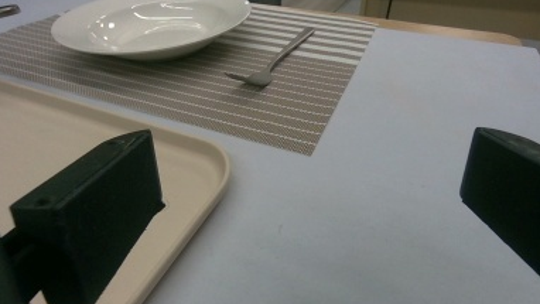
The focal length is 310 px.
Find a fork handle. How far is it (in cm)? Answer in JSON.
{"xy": [300, 38], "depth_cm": 37.7}
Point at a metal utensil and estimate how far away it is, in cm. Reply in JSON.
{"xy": [260, 78], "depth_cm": 30.6}
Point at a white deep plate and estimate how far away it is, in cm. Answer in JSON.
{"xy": [151, 24], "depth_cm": 39.6}
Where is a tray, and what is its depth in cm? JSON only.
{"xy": [47, 127], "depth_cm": 24.1}
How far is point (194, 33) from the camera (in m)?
0.38
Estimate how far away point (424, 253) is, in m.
0.16
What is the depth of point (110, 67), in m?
0.33
